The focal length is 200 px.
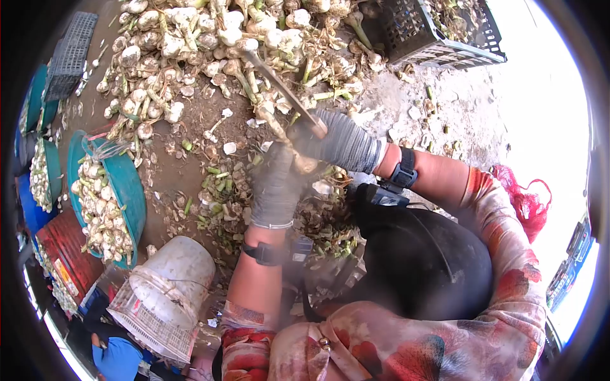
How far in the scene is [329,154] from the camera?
0.263 meters

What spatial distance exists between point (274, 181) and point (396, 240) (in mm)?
176

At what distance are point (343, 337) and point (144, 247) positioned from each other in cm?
86.3

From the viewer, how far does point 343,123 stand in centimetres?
25.2

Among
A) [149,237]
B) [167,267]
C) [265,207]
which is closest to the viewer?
[265,207]

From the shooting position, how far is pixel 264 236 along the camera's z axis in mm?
284

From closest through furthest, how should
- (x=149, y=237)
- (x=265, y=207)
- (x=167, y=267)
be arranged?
(x=265, y=207)
(x=167, y=267)
(x=149, y=237)

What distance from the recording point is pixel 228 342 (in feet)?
0.749

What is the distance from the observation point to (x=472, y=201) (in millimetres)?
206

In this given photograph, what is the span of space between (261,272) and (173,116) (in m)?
0.448

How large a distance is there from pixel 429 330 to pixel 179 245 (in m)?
0.699

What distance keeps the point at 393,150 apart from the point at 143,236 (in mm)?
908

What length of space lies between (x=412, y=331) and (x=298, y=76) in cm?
51.8

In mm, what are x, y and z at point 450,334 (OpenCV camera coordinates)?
(122, 119, 97)

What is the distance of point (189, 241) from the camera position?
1.893 ft

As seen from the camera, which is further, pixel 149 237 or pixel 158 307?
pixel 149 237

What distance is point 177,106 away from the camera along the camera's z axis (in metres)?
0.395

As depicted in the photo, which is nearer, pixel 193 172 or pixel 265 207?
pixel 265 207

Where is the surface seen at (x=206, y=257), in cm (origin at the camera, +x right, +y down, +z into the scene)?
(-35.3, 22.5, 59.8)

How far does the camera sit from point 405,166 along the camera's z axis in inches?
9.60

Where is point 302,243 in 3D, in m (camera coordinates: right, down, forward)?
(-0.007, 0.075, 0.290)

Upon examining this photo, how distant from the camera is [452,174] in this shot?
221mm
